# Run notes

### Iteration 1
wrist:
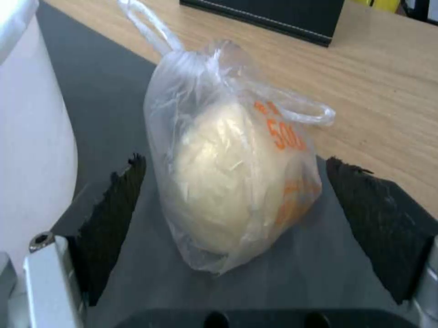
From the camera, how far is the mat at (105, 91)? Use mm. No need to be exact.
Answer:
208 mm.

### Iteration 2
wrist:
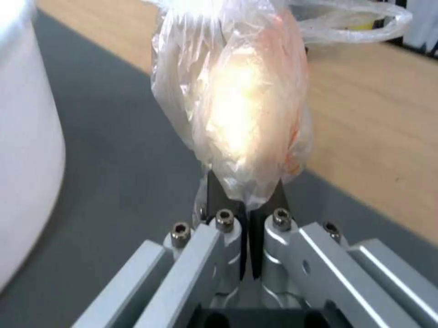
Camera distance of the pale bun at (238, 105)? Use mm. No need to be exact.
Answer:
104 mm.
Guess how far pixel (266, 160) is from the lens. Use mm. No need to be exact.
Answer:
103 mm.
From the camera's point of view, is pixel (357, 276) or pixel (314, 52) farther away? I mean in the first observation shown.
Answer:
Pixel (314, 52).
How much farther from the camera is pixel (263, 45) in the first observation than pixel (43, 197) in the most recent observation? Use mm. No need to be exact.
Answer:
101 mm.
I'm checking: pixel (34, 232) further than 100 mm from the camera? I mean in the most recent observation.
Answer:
Yes.
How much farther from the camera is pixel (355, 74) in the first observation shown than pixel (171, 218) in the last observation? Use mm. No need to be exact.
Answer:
64 mm.
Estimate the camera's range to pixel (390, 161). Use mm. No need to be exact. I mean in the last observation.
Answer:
207 mm.
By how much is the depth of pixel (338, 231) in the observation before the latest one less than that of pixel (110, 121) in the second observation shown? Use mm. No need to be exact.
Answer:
62 mm.
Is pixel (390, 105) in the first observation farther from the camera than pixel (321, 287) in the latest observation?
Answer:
Yes.
